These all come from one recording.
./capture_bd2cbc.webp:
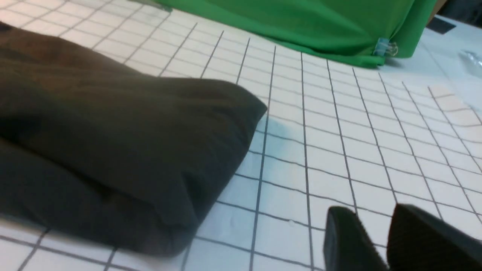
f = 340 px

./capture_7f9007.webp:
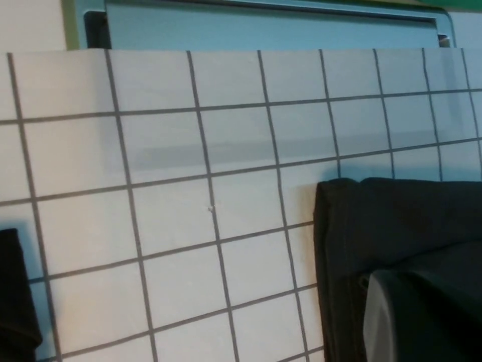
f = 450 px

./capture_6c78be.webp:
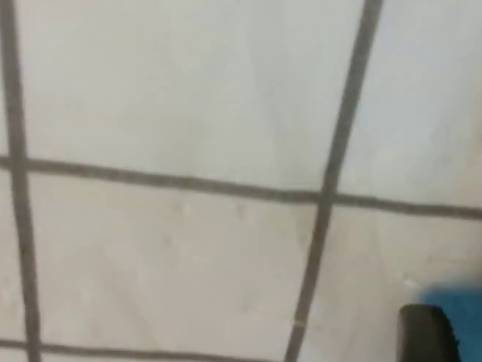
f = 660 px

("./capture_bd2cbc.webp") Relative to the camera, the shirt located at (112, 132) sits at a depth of 25.9 cm.
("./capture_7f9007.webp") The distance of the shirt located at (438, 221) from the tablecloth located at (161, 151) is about 19.5 cm.
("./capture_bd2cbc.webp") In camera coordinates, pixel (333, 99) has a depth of 51.1 cm.
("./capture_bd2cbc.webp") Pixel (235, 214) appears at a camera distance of 29.3 cm.
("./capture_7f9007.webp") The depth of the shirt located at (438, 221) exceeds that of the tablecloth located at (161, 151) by 6.9 cm.
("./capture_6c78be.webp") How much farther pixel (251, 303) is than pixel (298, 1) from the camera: 3.2 cm.
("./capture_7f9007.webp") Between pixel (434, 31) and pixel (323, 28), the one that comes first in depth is pixel (323, 28).
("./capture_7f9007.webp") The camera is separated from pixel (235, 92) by 26.5 cm.
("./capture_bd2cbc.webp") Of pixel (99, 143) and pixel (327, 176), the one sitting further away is pixel (327, 176).
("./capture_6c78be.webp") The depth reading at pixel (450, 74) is 9.8 cm.
